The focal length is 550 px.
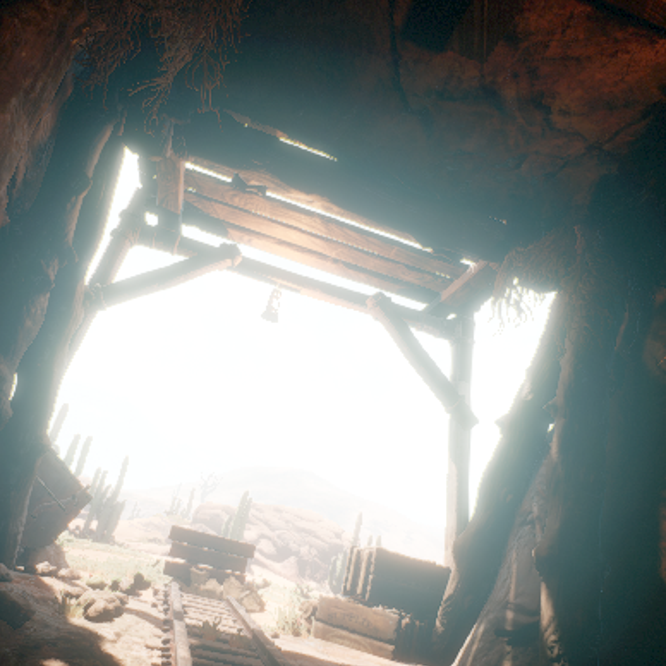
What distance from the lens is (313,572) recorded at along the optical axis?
32.1 m

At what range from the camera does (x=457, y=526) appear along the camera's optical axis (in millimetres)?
6759

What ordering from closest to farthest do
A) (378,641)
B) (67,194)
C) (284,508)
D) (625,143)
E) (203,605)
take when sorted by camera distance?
(67,194) < (625,143) < (378,641) < (203,605) < (284,508)

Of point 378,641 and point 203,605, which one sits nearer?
point 378,641

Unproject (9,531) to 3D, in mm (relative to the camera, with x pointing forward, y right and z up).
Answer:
(4852, -3049, -1867)

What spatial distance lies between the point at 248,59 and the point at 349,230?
2.60 metres

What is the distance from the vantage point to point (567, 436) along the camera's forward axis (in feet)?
15.4

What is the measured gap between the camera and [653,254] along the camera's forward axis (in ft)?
15.6

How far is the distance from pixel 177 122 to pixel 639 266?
401 cm

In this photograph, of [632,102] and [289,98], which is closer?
[632,102]

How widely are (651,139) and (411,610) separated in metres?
5.13

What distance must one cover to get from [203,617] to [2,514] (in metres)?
2.16

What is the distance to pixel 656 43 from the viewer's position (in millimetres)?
3752

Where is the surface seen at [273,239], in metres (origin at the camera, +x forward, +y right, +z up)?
(7.17, -0.79, 1.18)

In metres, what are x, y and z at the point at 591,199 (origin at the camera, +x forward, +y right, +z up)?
(4.87, 2.15, 1.09)

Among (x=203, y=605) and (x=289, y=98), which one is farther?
(x=203, y=605)

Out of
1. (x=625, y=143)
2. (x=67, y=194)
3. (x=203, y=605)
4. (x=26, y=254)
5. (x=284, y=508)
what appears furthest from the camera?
(x=284, y=508)

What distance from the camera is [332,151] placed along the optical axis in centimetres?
514

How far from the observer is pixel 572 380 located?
4850mm

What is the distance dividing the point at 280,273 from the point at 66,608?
474 centimetres

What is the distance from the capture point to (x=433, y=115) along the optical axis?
4.51 m

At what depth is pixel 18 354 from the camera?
3.70 metres

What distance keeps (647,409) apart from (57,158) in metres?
5.00
